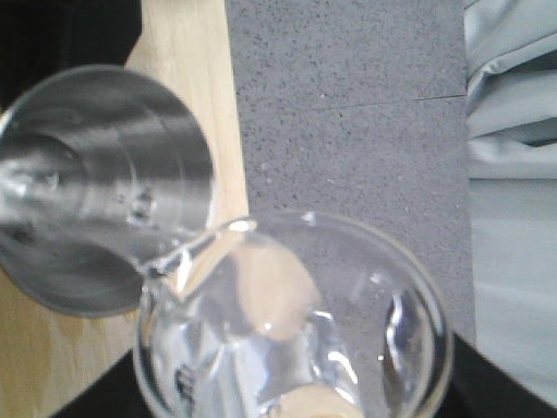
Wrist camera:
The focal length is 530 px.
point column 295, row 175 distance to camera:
35.4 centimetres
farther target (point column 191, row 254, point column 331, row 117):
Point column 331, row 117
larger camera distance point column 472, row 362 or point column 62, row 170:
Point column 62, row 170
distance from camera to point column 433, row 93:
48.0 centimetres
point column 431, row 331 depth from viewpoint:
9.6 centimetres
